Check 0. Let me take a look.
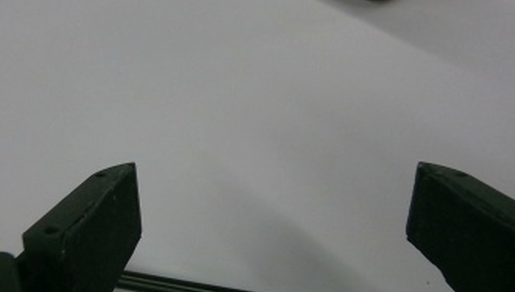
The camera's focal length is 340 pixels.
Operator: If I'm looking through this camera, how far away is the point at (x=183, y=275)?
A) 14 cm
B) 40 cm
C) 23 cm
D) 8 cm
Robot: A)
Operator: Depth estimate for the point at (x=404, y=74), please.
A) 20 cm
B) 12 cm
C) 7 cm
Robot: A)
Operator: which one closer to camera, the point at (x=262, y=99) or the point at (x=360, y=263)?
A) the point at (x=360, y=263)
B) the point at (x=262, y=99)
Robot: A)
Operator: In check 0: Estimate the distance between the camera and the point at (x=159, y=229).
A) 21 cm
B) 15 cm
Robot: B)
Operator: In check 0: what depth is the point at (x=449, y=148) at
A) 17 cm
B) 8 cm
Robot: A)
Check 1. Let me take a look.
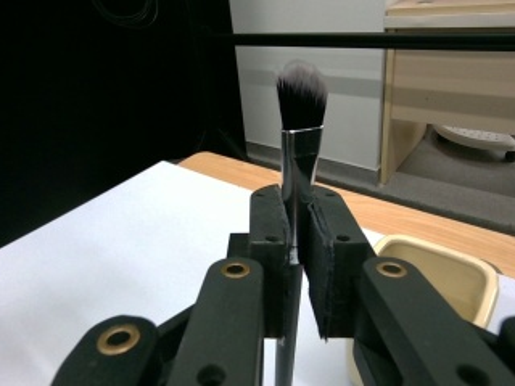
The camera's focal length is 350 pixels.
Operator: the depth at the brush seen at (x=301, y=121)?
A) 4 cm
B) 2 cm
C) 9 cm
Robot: C)
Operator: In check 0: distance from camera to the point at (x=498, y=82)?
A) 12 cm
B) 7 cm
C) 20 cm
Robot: C)
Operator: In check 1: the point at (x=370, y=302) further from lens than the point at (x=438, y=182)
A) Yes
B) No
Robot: B)
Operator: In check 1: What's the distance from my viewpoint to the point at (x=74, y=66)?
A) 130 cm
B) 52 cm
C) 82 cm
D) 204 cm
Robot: A)
